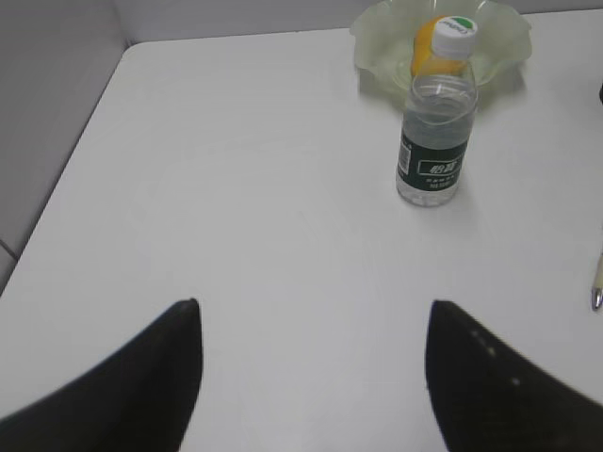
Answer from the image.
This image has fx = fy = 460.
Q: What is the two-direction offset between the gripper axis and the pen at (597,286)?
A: 22.6 centimeters to the right, then 11.1 centimeters down
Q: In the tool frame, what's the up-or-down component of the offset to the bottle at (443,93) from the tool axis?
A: 3.1 centimeters up
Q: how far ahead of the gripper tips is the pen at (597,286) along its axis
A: 22.0 centimeters
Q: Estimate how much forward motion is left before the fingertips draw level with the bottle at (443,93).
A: 26.4 centimeters
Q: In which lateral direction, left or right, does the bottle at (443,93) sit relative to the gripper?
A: right
